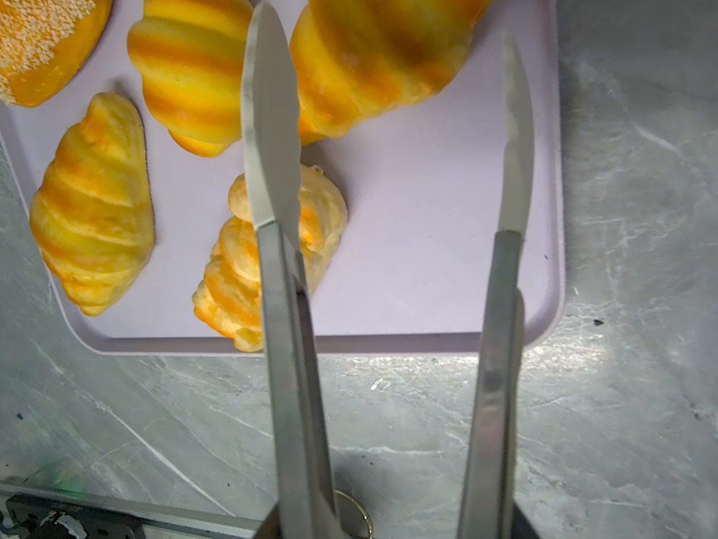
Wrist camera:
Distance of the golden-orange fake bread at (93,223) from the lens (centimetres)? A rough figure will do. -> 26 cm
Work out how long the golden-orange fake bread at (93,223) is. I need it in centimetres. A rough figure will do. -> 12 cm
